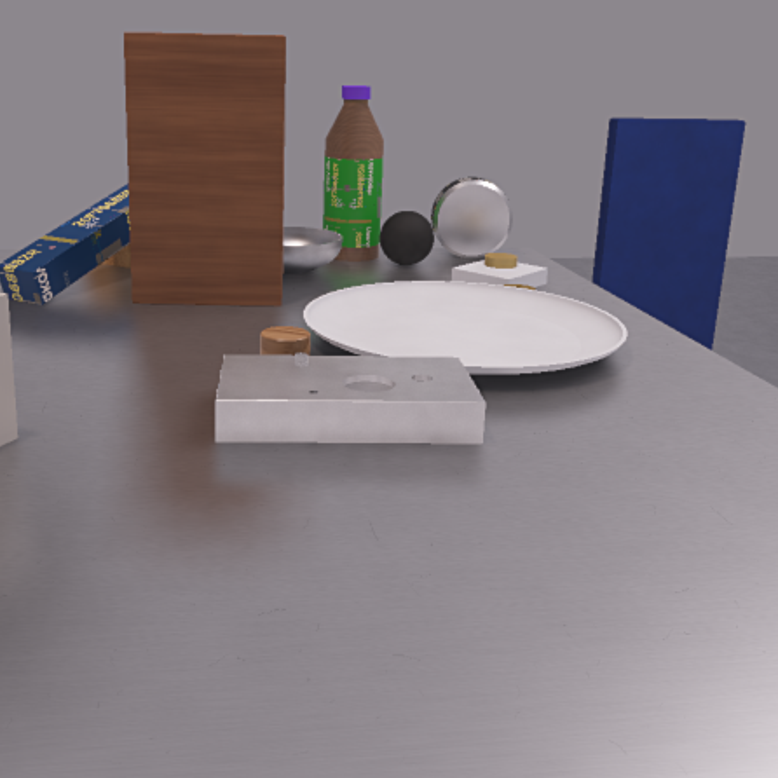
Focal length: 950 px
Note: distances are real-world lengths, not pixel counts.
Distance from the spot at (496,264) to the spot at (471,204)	12.2 cm
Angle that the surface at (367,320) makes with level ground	2 degrees
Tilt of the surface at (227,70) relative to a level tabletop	90 degrees
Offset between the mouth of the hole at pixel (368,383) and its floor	0.4 cm
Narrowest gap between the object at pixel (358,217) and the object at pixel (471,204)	5.7 cm
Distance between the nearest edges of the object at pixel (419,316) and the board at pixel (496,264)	4.0 cm
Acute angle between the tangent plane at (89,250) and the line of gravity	0 degrees
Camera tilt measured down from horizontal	19 degrees
